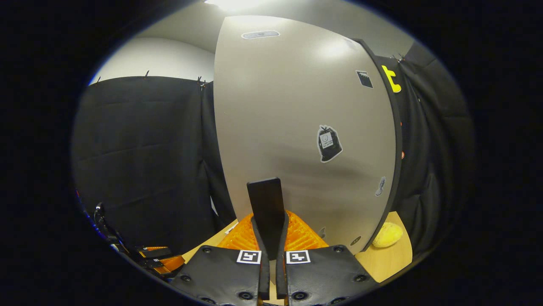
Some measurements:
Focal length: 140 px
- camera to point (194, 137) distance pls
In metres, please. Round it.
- Around 0.64 metres
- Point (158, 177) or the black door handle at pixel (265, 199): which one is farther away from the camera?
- Point (158, 177)
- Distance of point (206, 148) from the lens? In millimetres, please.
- Around 690 millimetres
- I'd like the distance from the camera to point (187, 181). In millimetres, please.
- Around 617 millimetres
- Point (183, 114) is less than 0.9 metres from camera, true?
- Yes
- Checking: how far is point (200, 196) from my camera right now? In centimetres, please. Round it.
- Around 67 centimetres
